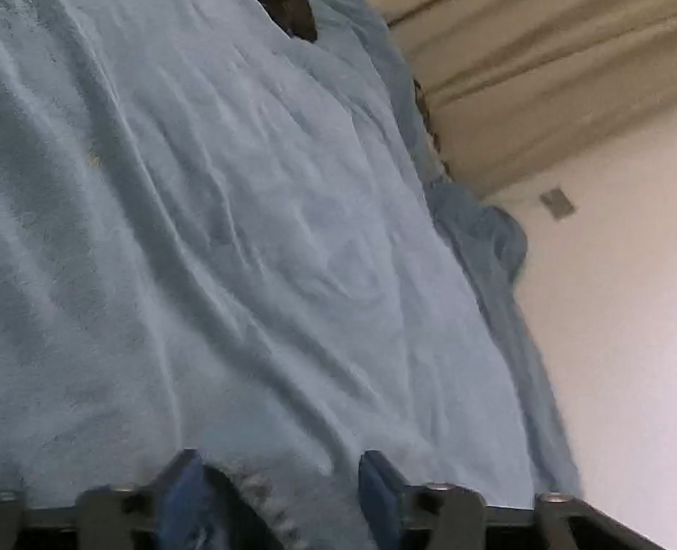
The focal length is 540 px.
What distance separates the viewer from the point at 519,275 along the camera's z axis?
63.24 inches

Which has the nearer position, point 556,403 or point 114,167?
point 114,167

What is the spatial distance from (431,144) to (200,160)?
1.43 meters

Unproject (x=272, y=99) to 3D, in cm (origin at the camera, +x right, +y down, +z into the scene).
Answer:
(-5.7, -16.0, 46.2)

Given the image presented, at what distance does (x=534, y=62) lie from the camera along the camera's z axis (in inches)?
62.00

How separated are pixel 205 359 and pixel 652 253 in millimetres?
1550

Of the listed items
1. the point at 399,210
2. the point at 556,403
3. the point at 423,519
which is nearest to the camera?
the point at 423,519

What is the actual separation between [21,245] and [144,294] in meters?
0.06

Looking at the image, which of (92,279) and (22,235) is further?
(92,279)

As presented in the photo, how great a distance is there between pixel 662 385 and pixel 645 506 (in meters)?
0.31

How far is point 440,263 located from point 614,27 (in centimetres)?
138.0

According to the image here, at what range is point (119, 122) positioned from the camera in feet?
0.63

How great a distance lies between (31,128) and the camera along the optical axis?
0.452ft

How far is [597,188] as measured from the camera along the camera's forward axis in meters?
1.65

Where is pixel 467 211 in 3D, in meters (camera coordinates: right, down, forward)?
(0.389, -0.195, 1.570)

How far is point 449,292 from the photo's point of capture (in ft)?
2.09

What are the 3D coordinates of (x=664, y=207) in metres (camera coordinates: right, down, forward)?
(1.032, -0.236, 1.449)

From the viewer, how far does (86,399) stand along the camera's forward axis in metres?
0.13

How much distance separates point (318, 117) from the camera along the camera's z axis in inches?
23.29

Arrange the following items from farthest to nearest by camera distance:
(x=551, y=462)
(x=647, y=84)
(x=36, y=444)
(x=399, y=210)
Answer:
(x=647, y=84), (x=551, y=462), (x=399, y=210), (x=36, y=444)

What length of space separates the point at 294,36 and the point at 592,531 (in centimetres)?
93.0

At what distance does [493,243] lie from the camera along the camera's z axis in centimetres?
155.7

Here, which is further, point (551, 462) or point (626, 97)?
point (626, 97)
